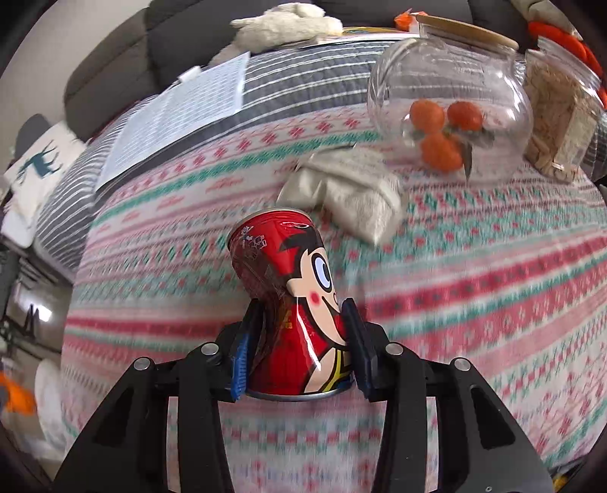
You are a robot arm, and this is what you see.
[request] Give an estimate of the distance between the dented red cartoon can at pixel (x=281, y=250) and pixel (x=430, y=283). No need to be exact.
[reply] About 86 millimetres.
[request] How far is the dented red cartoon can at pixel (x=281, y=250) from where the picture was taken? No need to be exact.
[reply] About 96 millimetres.
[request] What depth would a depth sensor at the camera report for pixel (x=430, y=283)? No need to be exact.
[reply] About 118 millimetres.
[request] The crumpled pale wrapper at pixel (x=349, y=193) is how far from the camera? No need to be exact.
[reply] About 152 millimetres.
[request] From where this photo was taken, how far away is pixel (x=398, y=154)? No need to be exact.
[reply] About 177 millimetres.
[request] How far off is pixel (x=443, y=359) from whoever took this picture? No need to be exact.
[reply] About 95 millimetres.
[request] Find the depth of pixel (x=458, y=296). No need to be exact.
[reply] About 109 millimetres.
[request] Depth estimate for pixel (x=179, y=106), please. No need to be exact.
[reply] About 260 millimetres.
